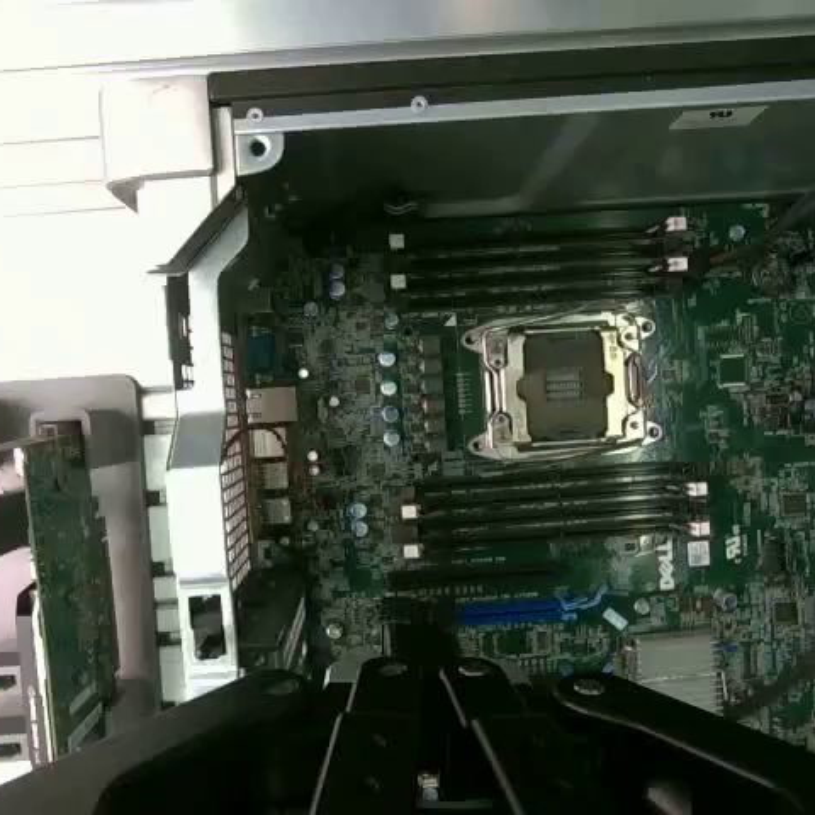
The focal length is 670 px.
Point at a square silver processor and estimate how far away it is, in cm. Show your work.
Position in the image: (562, 374)
Edge pixels: (484, 391), (643, 380)
Apparent size = √((643 - 484)² + (391 - 380)²) = 159 px
Real size ≈ 8.5 cm
Distance = focal length · real size / apparent size = 670 · 8.5 / 159 = 35.8 cm
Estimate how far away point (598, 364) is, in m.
0.35
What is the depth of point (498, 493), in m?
0.36
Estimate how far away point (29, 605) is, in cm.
29.6
